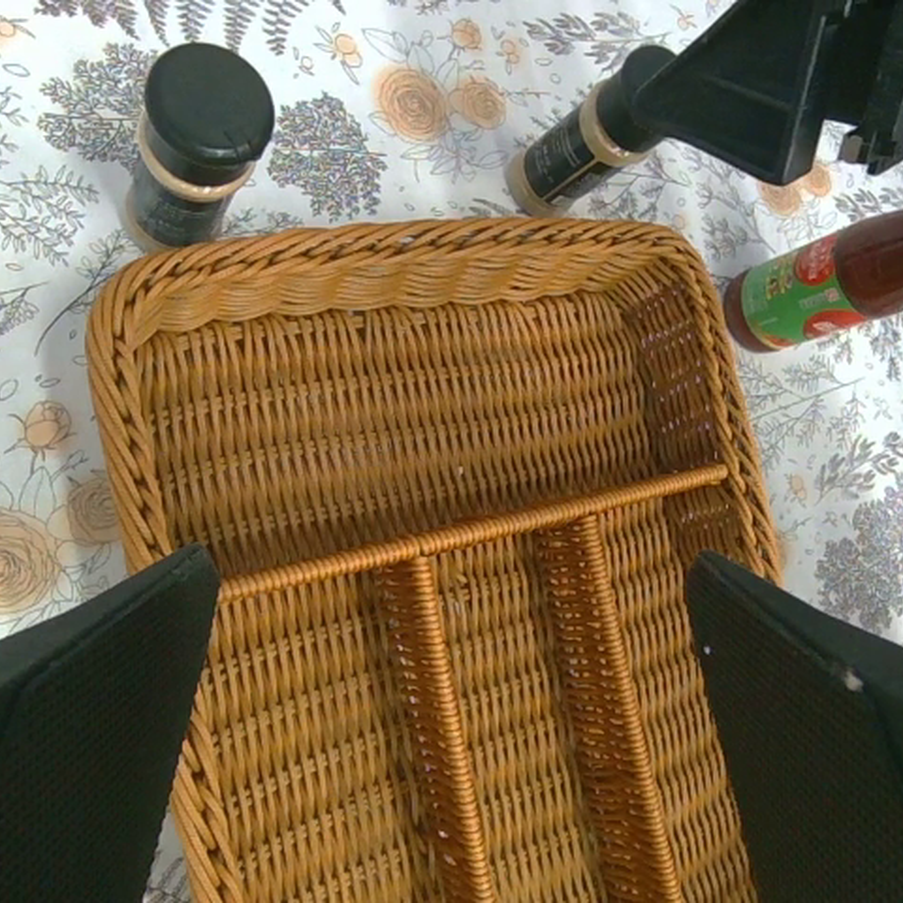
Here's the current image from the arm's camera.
Approach-axis distance from fingertips to the black cap @ (209, 98), please. Round it. Say it as you would aloud. Seventeen centimetres
Euclidean distance, fingertips → the wicker tray @ (418, 405)? Round it. Say it as you would aloud. Twenty-four centimetres
Within 4 centimetres, is the end effector aimed at the black cap @ (209, 98)? No
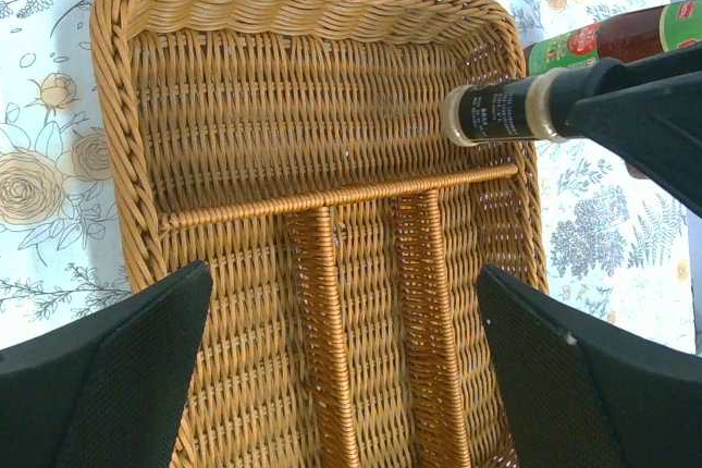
Approach-axis distance from fingertips to the wicker tray @ (280, 70), please. Round it. Say it as you would aloud. Nineteen centimetres
Euclidean distance, fingertips → the cloth @ (4, 247)? Round it. Say it as you would aloud. Twenty centimetres
Within 3.4 centimetres, is the end effector aimed at the wicker tray @ (280, 70)? No
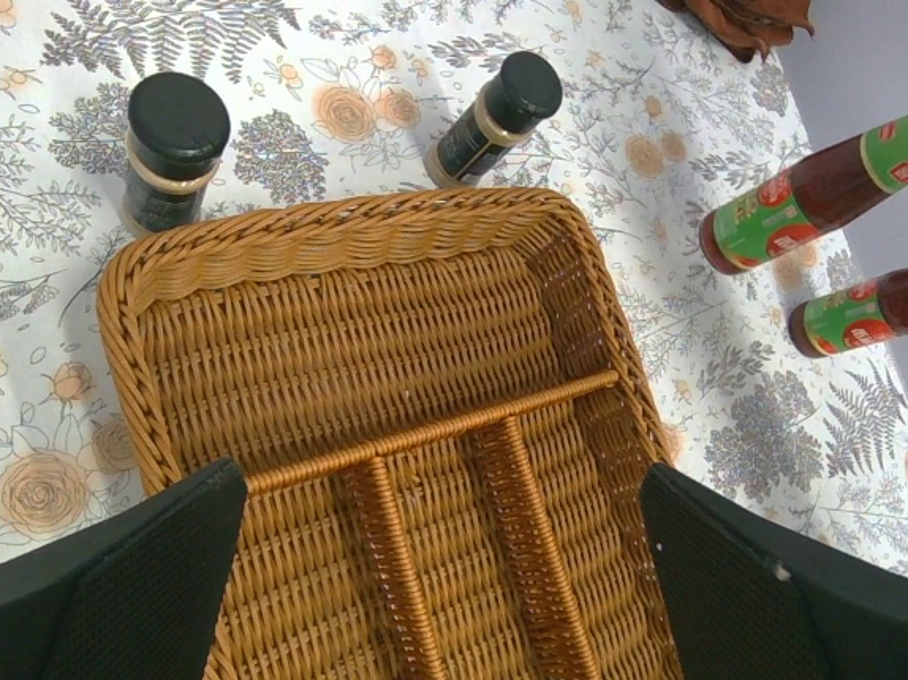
Approach-axis distance from fingertips to the red bottle @ (834, 185), please. Round it. Say it as you would aloud. Thirty centimetres
Euclidean distance, fingertips → the black cap @ (177, 111)? Round it. Say it as you would aloud. Twenty-two centimetres
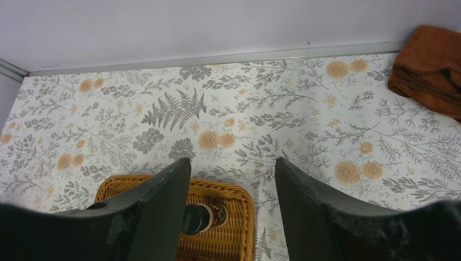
Approach-axis distance from fingertips to the wicker tray @ (224, 244), please. Round it. Say it as you would aloud. Three centimetres
